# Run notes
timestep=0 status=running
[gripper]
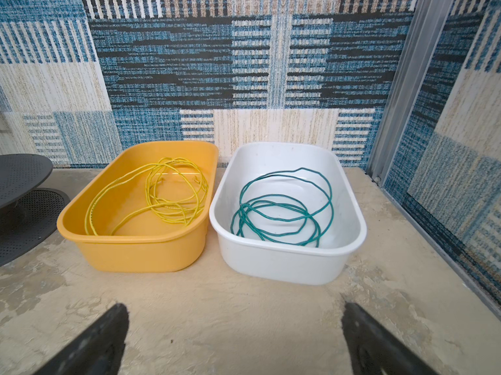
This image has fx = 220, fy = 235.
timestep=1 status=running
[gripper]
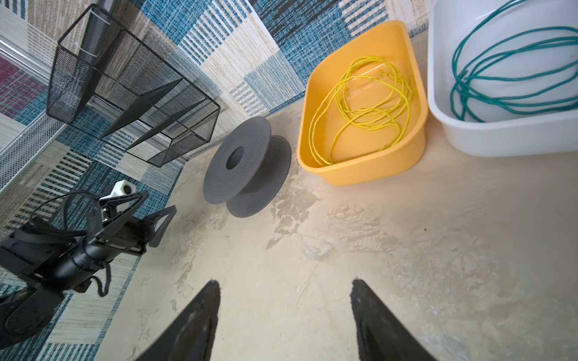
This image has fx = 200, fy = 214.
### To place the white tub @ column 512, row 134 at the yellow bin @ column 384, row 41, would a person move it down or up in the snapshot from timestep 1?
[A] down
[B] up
[B] up

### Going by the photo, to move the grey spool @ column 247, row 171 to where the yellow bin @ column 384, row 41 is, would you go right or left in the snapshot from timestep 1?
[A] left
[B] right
[B] right

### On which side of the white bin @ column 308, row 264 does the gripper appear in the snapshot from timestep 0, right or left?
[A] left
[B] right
[A] left

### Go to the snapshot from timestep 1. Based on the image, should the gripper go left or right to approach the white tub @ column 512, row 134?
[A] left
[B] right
[B] right

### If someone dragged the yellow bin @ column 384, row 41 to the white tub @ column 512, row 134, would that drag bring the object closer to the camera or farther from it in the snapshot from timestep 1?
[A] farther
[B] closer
[B] closer

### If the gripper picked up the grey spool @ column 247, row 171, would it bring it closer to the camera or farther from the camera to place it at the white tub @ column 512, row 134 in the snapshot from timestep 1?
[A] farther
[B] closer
[B] closer

